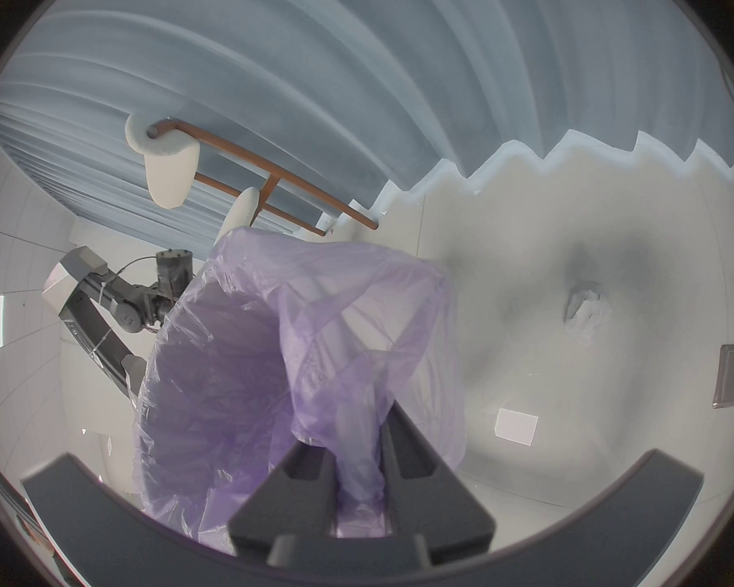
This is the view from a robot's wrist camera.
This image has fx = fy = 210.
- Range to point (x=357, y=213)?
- Close to 66.6 cm.
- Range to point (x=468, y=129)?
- Close to 38.6 cm.
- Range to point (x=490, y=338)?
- Close to 41.2 cm.
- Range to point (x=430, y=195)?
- Close to 62.8 cm.
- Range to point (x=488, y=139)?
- Close to 41.6 cm.
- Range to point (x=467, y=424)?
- Close to 39.1 cm.
